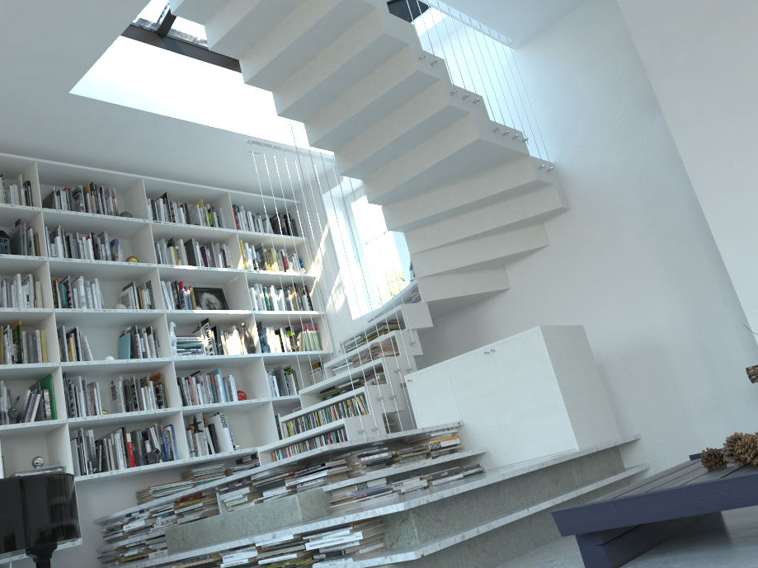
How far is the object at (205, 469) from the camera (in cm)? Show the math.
Opposite edges: (181, 472), (223, 467)
Real size ~ 31.4 cm
Size in pixels = sqrt((223 - 181)**2 + (472 - 467)**2) = 42 px
Focal length ~ 730 px
Depth = focal length * real size / size in pixels = 730 * 31.4 / 42 = 545.8 cm
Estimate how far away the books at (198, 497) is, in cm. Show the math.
Opposite edges: (175, 501), (216, 500)
Real size ~ 24.0 cm
Size in pixels = sqrt((216 - 175)**2 + (501 - 500)**2) = 41 px
Depth = focal length * real size / size in pixels = 730 * 24.0 / 41 = 427.3 cm
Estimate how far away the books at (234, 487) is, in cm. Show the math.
Opposite edges: (219, 492), (251, 483)
Real size ~ 18.5 cm
Size in pixels = sqrt((251 - 219)**2 + (492 - 483)**2) = 33 px
Depth = focal length * real size / size in pixels = 730 * 18.5 / 33 = 409.2 cm
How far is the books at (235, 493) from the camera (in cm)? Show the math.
Opposite edges: (220, 498), (254, 489)
Real size ~ 19.5 cm
Size in pixels = sqrt((254 - 220)**2 + (498 - 489)**2) = 35 px
Depth = focal length * real size / size in pixels = 730 * 19.5 / 35 = 406.7 cm
